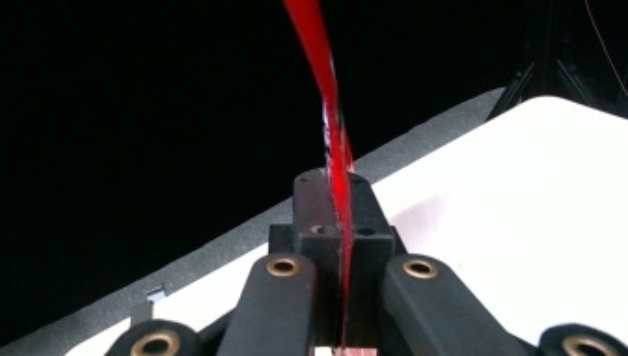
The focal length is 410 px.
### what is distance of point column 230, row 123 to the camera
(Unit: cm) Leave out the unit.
99.0

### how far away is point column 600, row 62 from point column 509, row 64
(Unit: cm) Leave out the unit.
25.9

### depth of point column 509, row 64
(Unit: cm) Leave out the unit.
138.3

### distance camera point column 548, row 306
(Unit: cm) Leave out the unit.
29.5

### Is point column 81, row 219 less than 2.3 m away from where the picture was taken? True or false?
True

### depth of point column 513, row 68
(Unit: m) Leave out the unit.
1.381

